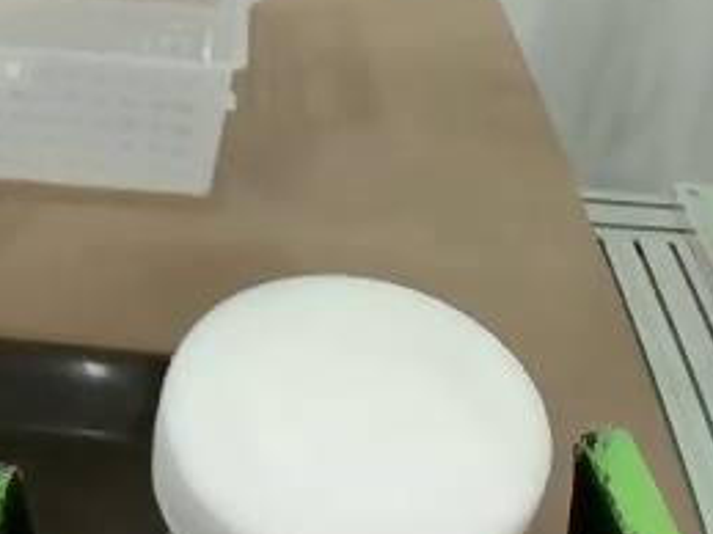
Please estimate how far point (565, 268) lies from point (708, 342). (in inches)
12.1

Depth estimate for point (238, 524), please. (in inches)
4.3

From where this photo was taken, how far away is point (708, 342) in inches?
27.5

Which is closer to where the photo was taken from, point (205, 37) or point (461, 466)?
point (461, 466)

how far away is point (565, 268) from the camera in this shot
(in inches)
17.5

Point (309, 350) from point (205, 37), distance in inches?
18.0

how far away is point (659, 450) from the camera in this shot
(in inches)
14.5

